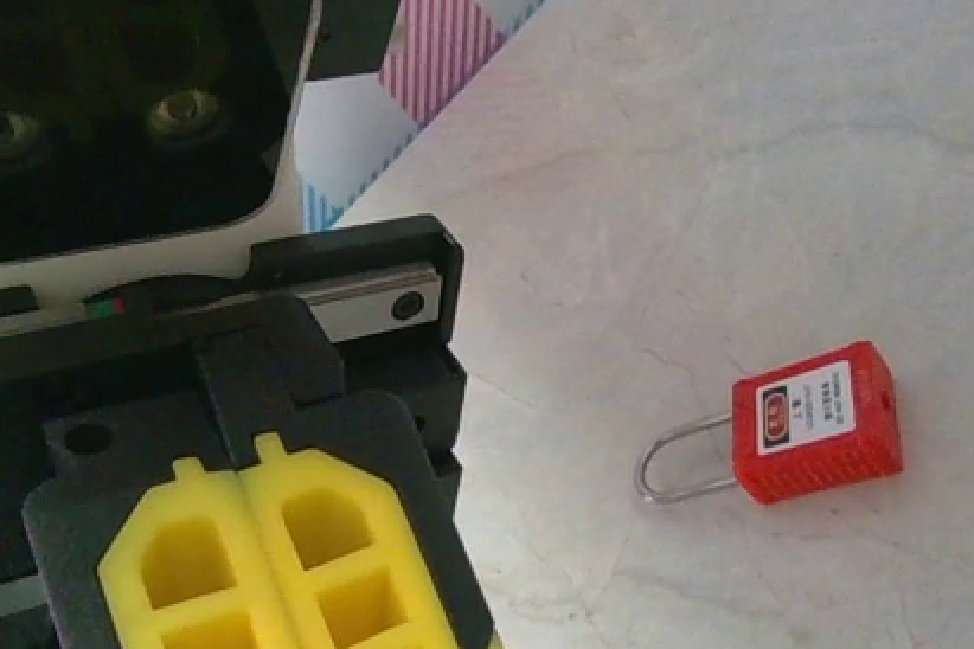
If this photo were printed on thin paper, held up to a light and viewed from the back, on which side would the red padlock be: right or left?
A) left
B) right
A) left
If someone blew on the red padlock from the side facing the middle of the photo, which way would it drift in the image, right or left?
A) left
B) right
B) right
